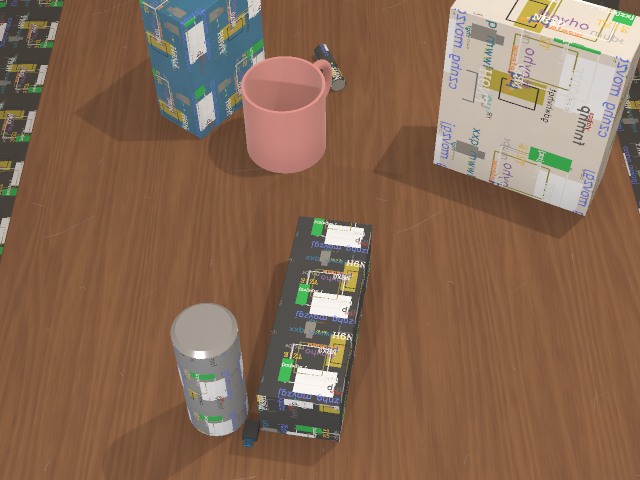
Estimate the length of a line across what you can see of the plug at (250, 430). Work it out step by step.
Physical size ≈ 2.4 cm
Edges: (247, 446), (253, 420)
Size in the image = √((253 − 247)² + (446 − 420)²) = 27 px
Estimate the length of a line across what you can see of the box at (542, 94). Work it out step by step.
Physical size ≈ 17.4 cm
Edges: (444, 65), (620, 118)
Size in the image = √((620 − 444)² + (118 − 65)²) = 184 px
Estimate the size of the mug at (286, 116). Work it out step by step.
Physical size ≈ 12.3 cm
Edges: (286, 56), (286, 172)
Size in the image = 172 − 56 = 116 px
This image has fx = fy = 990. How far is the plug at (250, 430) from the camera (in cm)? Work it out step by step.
Distance = focal length × physical size ÷ size in the image = 990 × 2.4 ÷ 27 = 88.0 cm
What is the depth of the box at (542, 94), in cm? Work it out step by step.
Distance = focal length × physical size ÷ size in the image = 990 × 17.4 ÷ 184 = 93.6 cm
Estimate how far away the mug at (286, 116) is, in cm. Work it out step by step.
Distance = focal length × physical size ÷ size in the image = 990 × 12.3 ÷ 116 = 105.0 cm
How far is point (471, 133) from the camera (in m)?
1.02
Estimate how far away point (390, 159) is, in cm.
108.0
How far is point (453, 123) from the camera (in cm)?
101.8
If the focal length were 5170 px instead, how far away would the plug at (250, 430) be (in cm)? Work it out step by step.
Distance = focal length × physical size ÷ size in the image = 5170 × 2.4 ÷ 27 = 459.6 cm
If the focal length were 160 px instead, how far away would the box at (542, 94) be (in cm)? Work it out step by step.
Distance = focal length × physical size ÷ size in the image = 160 × 17.4 ÷ 184 = 15.1 cm
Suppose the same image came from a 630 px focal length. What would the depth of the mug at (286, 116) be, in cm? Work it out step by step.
Distance = focal length × physical size ÷ size in the image = 630 × 12.3 ÷ 116 = 66.8 cm
